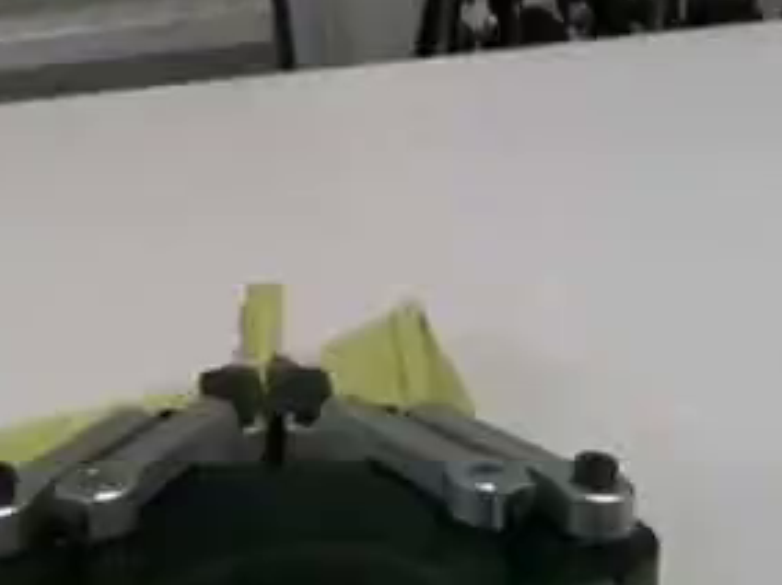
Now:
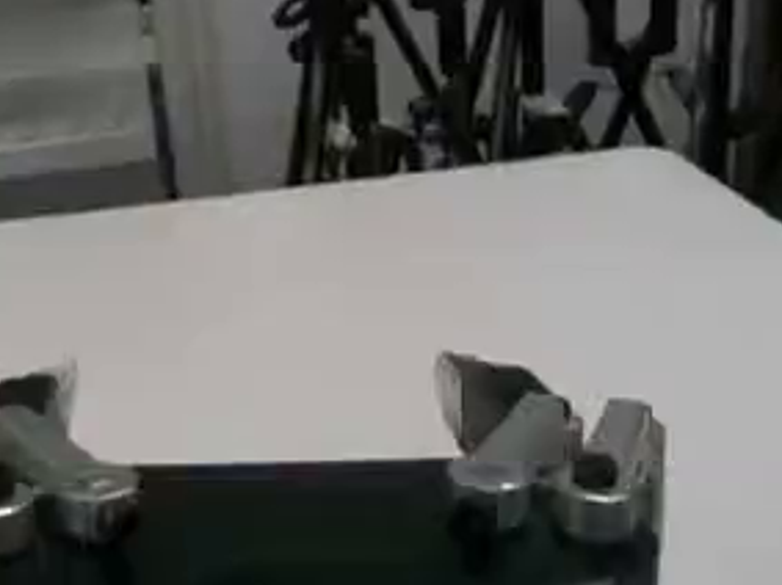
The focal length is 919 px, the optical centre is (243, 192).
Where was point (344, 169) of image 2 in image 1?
[481, 52]
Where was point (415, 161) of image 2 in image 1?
[563, 44]
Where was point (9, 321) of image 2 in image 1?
[111, 199]
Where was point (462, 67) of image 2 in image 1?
out of view
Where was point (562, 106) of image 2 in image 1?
out of view
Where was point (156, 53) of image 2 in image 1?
out of view
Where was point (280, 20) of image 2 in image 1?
out of view
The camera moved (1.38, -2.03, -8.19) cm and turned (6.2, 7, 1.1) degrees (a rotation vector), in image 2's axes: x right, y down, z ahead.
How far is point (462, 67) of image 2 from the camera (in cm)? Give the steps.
Same point in image 1: out of view, so can't triangulate
Estimated depth: about 126.0 cm
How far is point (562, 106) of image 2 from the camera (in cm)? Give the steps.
Same point in image 1: out of view, so can't triangulate
Estimated depth: about 133.1 cm
